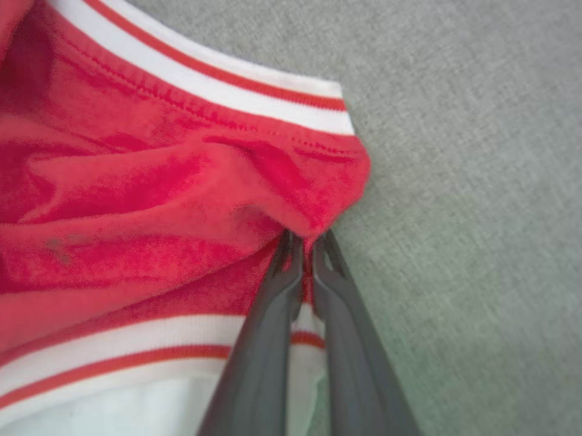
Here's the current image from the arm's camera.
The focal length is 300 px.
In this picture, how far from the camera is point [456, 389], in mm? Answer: 99 millimeters.
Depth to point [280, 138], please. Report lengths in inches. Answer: 3.7 inches.
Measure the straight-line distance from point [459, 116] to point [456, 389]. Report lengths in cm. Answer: 9.6 centimeters.
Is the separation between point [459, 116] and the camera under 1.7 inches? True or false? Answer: False.
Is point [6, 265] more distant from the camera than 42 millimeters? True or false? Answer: True.
